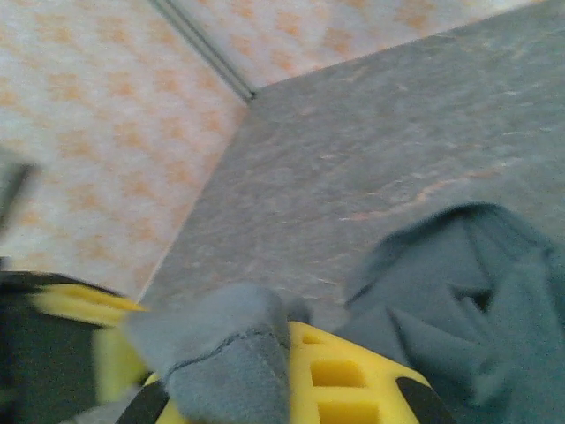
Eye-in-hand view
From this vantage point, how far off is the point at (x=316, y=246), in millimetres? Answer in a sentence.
The depth is 419 mm.
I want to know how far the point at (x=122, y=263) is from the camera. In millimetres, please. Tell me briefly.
Estimated at 671 mm.
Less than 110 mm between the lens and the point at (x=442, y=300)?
no
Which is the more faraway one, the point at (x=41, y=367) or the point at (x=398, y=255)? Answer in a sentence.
The point at (x=398, y=255) lies farther out.
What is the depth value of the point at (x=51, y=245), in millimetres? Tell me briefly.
About 588 mm from the camera.
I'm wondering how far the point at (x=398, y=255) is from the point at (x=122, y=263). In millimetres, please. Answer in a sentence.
They're about 551 mm apart.
